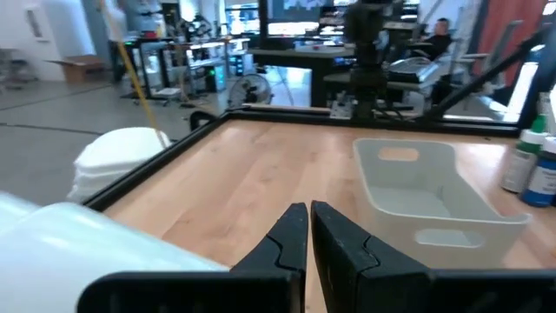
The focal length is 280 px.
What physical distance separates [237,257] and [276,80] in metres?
3.517

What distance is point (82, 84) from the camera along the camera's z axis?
4803 millimetres

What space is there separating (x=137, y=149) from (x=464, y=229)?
1.205 metres

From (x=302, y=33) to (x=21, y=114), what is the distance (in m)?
3.997

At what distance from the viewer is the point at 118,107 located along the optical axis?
373.9 cm

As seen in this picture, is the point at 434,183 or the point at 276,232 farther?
the point at 434,183

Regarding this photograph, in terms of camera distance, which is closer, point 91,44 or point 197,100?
point 197,100

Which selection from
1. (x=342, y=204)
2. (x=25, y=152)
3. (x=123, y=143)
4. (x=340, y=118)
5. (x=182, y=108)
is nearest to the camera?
(x=342, y=204)

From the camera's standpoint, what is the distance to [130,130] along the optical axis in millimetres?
1369

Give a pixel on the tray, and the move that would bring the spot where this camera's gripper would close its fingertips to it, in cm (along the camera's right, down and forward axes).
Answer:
(431,204), offset (21.3, 4.7, 30.4)

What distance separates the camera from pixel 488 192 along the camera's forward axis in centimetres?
44.8

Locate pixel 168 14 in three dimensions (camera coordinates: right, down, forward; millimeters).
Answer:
(-1542, -2021, 3860)

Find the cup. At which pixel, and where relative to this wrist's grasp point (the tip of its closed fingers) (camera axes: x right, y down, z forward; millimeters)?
(78,243), offset (-104, 20, 20)

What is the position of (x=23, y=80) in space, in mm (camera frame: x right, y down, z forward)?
(-4383, -1366, 4755)

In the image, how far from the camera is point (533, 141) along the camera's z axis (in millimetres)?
400

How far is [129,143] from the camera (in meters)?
1.245

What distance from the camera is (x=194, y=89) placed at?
4273mm

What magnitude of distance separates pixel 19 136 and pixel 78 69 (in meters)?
2.429

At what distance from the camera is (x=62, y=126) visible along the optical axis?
3.035m
